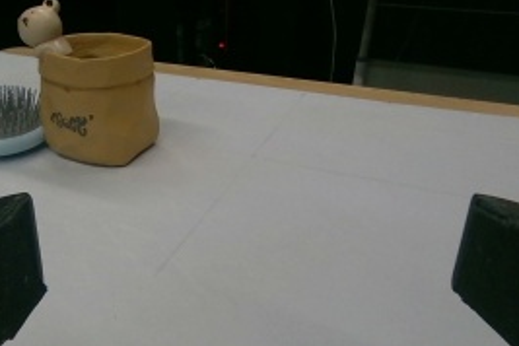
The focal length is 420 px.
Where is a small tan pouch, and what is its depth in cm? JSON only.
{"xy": [98, 111], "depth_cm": 27.4}
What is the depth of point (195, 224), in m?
0.24
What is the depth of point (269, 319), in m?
0.18
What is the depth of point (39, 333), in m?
0.18
